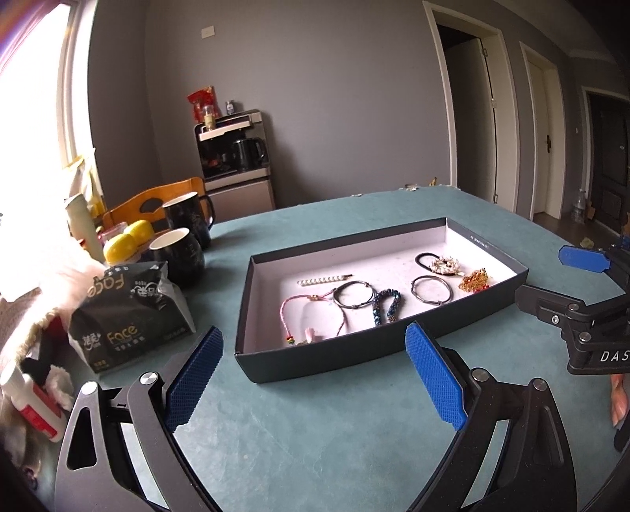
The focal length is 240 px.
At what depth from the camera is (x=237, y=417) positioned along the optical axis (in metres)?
0.15

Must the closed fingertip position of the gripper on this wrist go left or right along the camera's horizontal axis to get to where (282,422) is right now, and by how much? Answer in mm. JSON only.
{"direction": "left", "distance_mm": 23}

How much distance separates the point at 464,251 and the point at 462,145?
2200 millimetres

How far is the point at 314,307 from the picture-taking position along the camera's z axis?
25.9 cm

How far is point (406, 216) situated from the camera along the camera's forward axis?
0.46 metres

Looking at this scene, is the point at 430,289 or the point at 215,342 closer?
the point at 215,342

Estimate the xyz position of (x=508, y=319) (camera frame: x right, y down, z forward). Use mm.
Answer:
(197, 60, 184)

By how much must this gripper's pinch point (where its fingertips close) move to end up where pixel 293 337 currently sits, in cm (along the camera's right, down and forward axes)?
(-2.1, 3.9, 9.3)

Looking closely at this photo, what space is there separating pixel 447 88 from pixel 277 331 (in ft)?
6.21

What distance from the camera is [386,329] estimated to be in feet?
0.56

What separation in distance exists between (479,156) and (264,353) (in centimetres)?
263.5

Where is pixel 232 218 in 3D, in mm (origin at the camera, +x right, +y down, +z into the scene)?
(-397, -205, 1117)

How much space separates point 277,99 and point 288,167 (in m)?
0.43

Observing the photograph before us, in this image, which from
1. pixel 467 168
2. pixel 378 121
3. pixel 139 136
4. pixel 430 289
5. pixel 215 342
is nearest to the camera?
pixel 215 342

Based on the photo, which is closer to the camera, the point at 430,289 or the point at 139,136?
the point at 430,289

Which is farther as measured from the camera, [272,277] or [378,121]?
[378,121]

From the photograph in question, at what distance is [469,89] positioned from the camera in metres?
1.55

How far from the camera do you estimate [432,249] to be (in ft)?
1.06

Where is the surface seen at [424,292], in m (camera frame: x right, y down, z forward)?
(0.120, 0.035, 0.247)

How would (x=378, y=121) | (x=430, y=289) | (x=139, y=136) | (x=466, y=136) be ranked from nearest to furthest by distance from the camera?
(x=430, y=289), (x=139, y=136), (x=378, y=121), (x=466, y=136)

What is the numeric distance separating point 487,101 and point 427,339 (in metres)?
2.71

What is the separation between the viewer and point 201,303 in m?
0.30

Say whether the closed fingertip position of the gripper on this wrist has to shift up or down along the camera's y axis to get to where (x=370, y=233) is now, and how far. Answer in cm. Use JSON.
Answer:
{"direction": "up", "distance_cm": 7.1}

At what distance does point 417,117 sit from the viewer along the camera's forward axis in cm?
131.7

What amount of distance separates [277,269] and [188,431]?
0.23m

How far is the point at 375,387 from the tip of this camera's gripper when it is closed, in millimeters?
85

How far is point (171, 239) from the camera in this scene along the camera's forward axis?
317 millimetres
